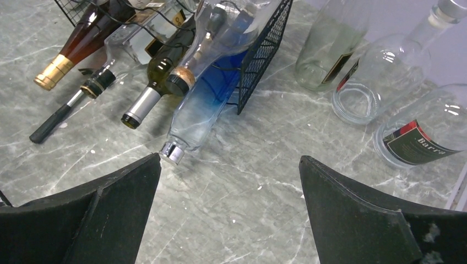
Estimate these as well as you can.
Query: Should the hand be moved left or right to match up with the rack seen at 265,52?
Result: right
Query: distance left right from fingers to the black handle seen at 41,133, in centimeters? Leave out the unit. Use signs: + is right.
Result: -33.0
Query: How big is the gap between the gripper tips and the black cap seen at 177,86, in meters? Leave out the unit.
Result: 0.154
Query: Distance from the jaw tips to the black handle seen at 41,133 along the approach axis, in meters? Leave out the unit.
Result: 0.173
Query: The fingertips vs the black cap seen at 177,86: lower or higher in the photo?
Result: lower
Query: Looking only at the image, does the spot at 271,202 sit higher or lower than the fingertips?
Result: lower
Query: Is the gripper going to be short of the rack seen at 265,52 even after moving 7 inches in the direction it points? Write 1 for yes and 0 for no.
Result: 1
